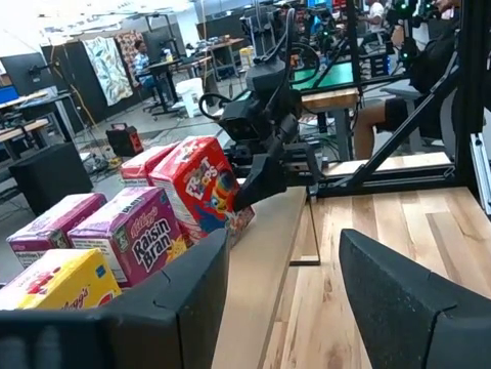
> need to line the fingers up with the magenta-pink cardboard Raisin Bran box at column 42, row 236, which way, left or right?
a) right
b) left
b
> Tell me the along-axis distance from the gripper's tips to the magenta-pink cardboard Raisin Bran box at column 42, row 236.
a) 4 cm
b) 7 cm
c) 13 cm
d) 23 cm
c
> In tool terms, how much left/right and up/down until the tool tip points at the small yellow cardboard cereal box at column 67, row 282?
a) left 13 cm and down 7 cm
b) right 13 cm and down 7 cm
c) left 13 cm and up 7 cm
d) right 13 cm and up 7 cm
a
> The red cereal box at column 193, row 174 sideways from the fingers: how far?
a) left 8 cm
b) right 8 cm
a
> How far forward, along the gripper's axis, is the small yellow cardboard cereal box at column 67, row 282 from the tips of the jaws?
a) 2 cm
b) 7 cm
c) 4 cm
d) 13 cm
b
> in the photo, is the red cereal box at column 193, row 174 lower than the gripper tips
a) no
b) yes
a
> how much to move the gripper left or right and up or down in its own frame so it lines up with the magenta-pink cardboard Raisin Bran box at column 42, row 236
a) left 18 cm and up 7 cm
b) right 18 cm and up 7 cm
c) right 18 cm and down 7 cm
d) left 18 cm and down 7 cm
d
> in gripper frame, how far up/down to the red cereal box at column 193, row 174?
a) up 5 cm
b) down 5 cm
b
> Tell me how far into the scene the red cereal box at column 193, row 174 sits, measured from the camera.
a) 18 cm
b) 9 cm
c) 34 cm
c
